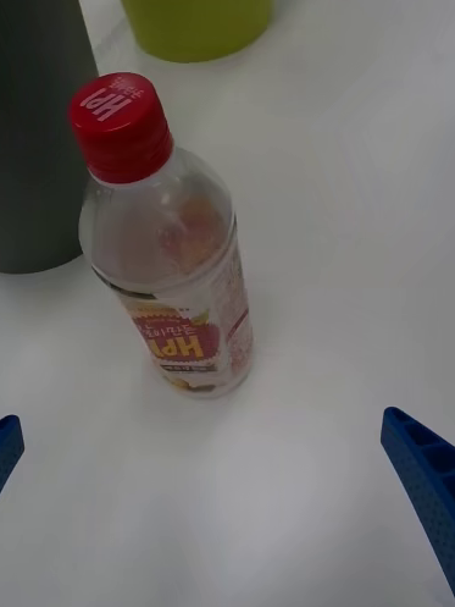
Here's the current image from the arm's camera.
Prompt: In this photo, does the plastic bottle at column 167, row 247 lie less than 40 centimeters from the point the shot was taken from?
Response: Yes.

Prompt: How far into the scene is point column 337, row 287, counting from the camera?
Response: 34.7 centimeters.

Prompt: What's the depth to point column 427, row 546?
Response: 26.8 centimeters.

Prompt: Need to know if point column 447, row 73 is further from the camera than point column 447, row 437.
Response: Yes.

Prompt: At what distance from the camera does point column 78, row 529 appear?
Response: 29.2 centimeters.

Prompt: the depth at point column 247, row 524?
Response: 28.3 centimeters.

